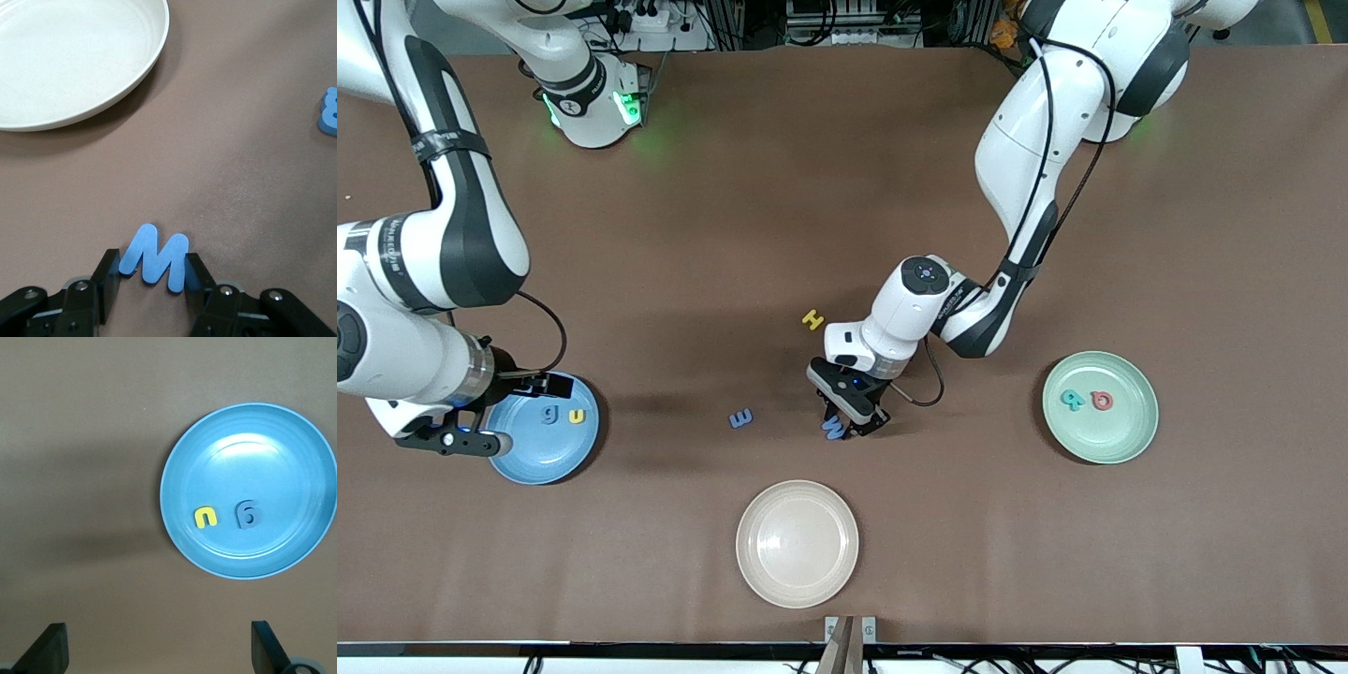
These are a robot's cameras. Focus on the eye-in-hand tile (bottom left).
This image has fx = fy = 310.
lateral and vertical end effector move to the blue plate at x=276, y=462 = 0.121 m to the right and 0.094 m up
fingers to the blue plate at x=276, y=462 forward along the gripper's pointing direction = 0.199 m
